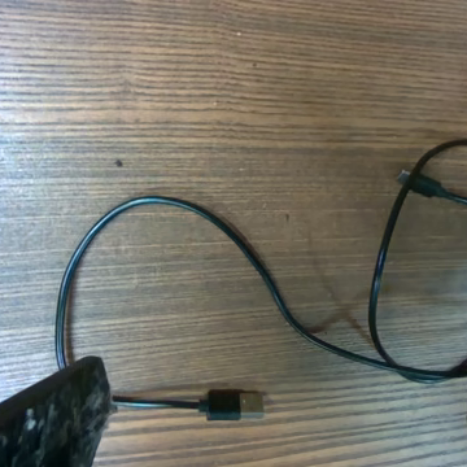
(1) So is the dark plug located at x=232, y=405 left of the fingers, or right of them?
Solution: Left.
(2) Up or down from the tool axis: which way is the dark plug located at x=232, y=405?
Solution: Down.
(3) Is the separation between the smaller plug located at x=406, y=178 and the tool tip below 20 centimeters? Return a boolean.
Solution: True
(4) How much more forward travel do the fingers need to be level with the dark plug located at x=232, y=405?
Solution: 7.9 centimeters.
